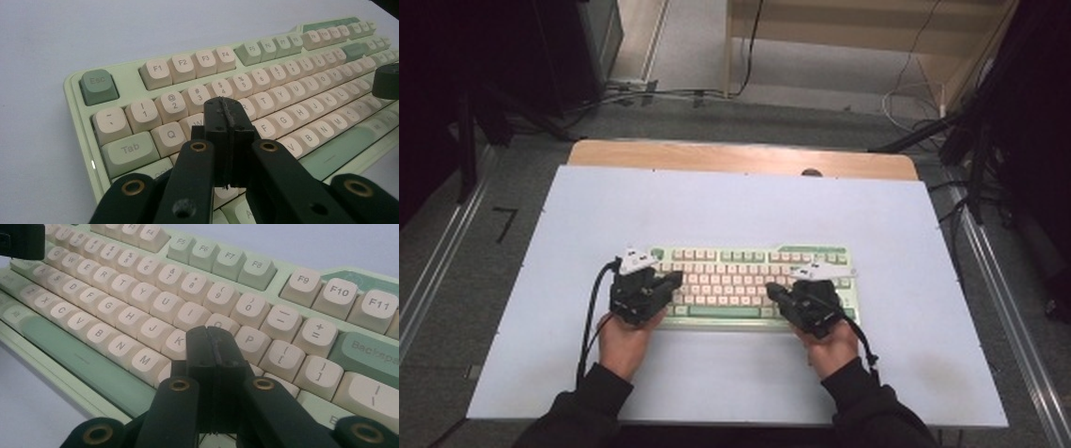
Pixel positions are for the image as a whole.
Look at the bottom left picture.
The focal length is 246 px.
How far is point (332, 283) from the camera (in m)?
0.129
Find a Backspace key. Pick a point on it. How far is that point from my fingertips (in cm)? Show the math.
Where the fingertips would meet: at (208, 363), depth ~ 11.2 cm
Backspace key: at (381, 357), depth ~ 11.0 cm
Forward = object depth - fingertip depth = 11.0 - 11.2 = -0.2 cm
Right of the fingertips ~ 7.8 cm
Down from the fingertips ~ -0.3 cm
Distance = sqrt(forward**2 + right**2 + down**2) = sqrt((-0.2)**2 + 7.8**2 + (-0.3)**2) = 7.8 cm
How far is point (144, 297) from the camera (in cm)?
15.6
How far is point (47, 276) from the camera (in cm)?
18.4
